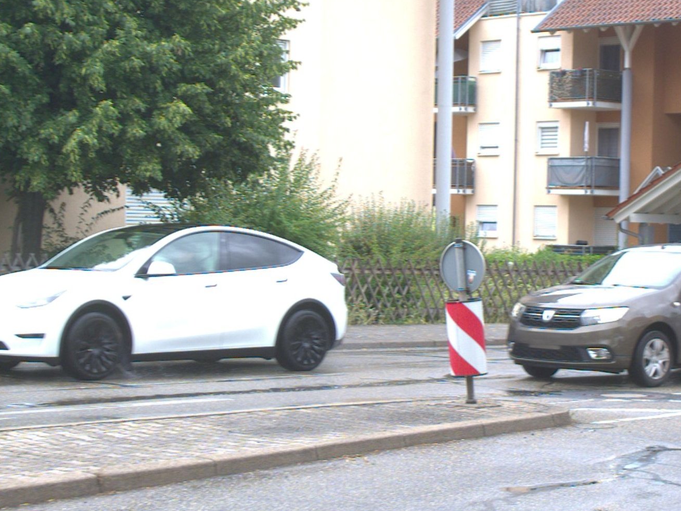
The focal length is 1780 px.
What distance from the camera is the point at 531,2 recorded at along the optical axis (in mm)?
59367

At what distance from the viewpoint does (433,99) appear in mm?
36451

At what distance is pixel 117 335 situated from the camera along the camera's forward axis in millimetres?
17992

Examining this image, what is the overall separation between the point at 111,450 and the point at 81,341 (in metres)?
6.55

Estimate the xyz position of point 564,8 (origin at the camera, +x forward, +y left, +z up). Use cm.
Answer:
(6001, -748, 821)

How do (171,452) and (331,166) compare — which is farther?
(331,166)

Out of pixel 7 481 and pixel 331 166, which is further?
pixel 331 166

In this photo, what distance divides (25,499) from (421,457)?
344 centimetres

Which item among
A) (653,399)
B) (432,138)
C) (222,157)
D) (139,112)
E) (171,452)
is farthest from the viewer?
(432,138)

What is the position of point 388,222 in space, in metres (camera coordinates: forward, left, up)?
(32.47, -0.87, 0.59)

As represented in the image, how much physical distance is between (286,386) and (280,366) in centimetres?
276

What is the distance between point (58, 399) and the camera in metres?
15.8

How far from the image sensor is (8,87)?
72.7ft

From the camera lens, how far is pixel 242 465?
10826mm

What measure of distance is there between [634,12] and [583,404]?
1599 inches

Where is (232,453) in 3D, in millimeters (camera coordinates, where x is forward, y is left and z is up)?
(11366, 689, -1256)

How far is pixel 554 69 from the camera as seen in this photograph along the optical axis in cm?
5878

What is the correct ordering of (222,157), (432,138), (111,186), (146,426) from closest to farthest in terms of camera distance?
1. (146,426)
2. (222,157)
3. (111,186)
4. (432,138)

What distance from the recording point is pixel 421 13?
119 ft

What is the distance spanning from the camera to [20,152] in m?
24.9

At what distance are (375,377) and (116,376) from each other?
3.06 meters

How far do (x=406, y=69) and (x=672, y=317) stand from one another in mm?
18008

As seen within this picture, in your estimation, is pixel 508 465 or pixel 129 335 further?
pixel 129 335
